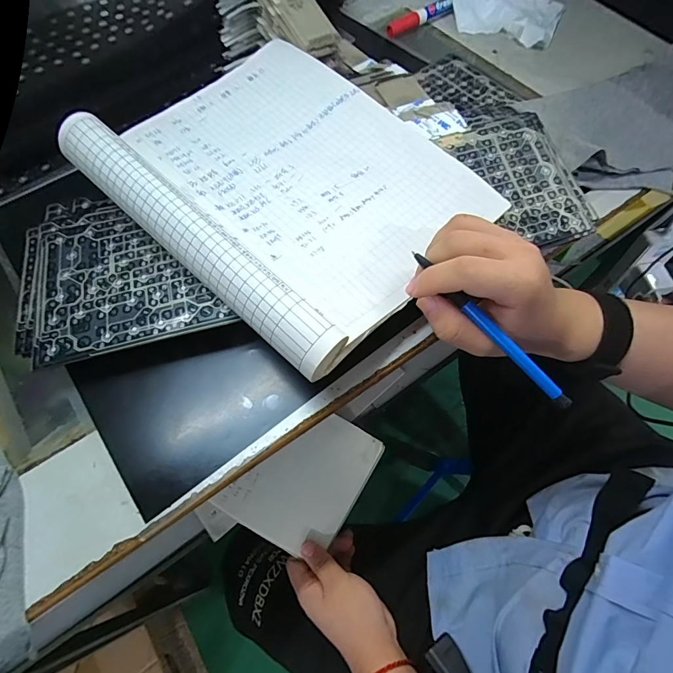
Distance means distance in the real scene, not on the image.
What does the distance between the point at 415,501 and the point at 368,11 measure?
3.070 ft

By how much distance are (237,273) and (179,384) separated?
0.105 m

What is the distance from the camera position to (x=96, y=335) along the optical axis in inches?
11.17

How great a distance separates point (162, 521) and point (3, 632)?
4.03 inches

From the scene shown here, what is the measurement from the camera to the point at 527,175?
334mm

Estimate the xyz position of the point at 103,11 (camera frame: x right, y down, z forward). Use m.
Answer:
(-0.254, -0.354, 0.428)

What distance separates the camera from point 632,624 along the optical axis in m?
0.255

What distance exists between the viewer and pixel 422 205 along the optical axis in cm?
32.1

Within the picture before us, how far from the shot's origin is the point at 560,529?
1.194ft

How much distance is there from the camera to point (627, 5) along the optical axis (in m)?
0.491

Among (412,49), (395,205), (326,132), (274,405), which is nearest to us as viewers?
(274,405)

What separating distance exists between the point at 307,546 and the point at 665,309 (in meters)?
0.393

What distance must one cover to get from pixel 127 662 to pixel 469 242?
3.263 feet

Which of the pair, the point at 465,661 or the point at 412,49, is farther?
the point at 412,49

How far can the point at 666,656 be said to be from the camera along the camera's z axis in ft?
0.718

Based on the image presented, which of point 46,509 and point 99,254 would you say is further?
point 99,254

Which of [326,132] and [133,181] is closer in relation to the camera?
[133,181]

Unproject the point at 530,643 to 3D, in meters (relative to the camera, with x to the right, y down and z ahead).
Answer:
(0.158, 0.250, 0.319)

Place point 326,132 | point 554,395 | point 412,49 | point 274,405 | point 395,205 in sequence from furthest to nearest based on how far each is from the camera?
point 412,49, point 326,132, point 395,205, point 274,405, point 554,395

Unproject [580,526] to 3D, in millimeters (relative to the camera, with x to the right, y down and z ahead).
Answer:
(219, 170, 352)

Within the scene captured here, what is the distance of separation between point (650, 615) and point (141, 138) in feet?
1.726

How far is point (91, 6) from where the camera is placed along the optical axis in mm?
433

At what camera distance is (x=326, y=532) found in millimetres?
427
